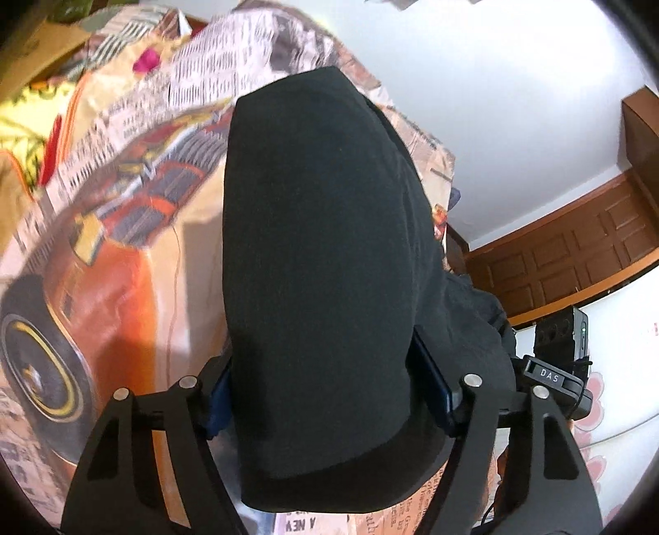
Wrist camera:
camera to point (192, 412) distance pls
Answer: Around 59 millimeters.
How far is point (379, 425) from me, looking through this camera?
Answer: Around 74 millimeters.
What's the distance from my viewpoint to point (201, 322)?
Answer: Around 166 millimeters.
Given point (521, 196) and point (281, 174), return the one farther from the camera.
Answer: Point (521, 196).
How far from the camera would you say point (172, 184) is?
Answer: Around 213 millimeters.
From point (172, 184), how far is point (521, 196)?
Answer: Around 2151 millimeters.
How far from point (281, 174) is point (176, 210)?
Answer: Around 176 millimeters.
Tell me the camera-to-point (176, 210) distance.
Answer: Around 206 millimeters.
